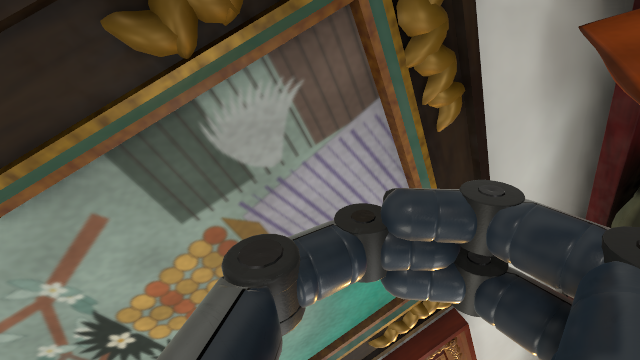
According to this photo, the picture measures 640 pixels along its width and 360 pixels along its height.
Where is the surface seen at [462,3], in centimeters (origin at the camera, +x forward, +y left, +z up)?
(31.8, -14.4, 17.9)

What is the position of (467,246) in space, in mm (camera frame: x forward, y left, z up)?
(89, -42, -19)

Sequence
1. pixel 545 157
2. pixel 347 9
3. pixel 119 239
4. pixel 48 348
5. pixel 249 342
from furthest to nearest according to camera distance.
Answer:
pixel 545 157
pixel 48 348
pixel 119 239
pixel 347 9
pixel 249 342

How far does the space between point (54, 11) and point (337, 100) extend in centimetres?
23.9

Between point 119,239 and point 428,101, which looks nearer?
point 119,239

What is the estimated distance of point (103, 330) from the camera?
0.371m

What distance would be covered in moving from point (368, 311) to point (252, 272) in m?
0.568

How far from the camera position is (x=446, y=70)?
345 mm

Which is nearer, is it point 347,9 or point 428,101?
point 347,9

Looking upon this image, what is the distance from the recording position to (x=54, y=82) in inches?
9.05

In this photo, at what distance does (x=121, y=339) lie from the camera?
388mm

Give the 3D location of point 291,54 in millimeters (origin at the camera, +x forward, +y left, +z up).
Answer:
(299, 27, 119)

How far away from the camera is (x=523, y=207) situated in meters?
0.078

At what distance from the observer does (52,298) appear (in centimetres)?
32.6

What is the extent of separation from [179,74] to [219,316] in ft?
0.780

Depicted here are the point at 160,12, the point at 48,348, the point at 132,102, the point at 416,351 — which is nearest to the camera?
the point at 160,12

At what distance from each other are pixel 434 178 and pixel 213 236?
0.302 meters

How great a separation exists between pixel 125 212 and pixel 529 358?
166.0 cm

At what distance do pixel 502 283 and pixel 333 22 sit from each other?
0.919 ft

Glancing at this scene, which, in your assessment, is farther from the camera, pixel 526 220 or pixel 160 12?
pixel 160 12

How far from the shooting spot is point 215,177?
0.331 m

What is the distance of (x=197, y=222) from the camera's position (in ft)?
1.145

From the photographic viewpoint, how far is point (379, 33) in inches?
12.11
